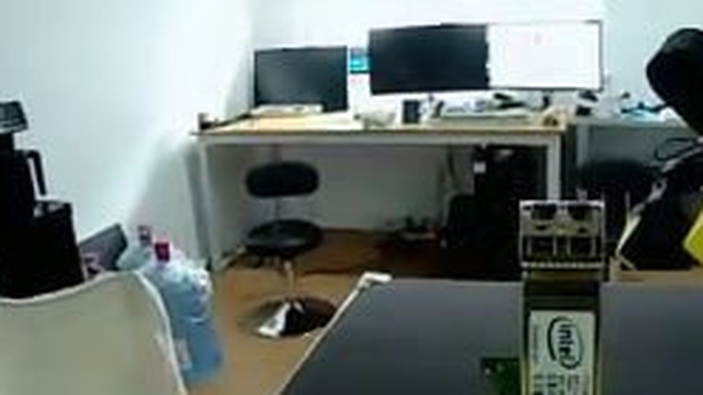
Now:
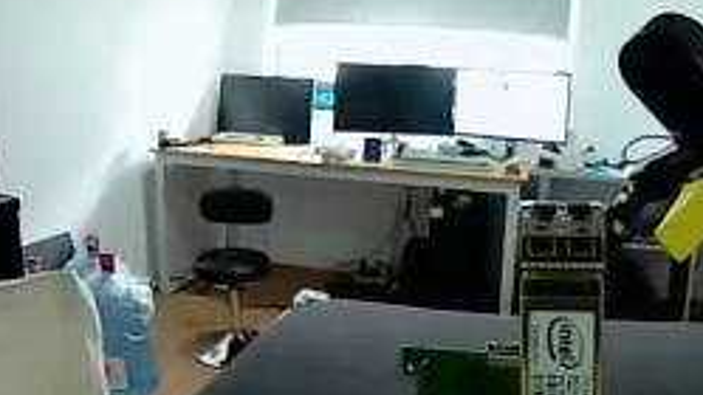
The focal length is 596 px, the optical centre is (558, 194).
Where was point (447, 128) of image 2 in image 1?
[483, 82]
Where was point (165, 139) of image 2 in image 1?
[204, 121]
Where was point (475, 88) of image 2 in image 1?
[508, 42]
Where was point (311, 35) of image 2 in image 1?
[341, 3]
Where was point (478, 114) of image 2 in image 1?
[513, 66]
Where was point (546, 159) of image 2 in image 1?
[583, 107]
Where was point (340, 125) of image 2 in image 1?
[376, 88]
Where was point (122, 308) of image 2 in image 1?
[181, 293]
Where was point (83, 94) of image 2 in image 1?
[120, 89]
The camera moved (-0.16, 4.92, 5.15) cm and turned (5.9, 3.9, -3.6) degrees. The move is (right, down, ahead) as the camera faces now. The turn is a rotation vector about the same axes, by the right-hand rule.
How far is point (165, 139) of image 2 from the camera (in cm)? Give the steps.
In image 1: (204, 121)
Lens distortion: too large to triangulate
Depth ~ 238.9 cm
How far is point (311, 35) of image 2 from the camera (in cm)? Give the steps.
In image 1: (341, 3)
Lens distortion: too large to triangulate
Depth ~ 292.6 cm
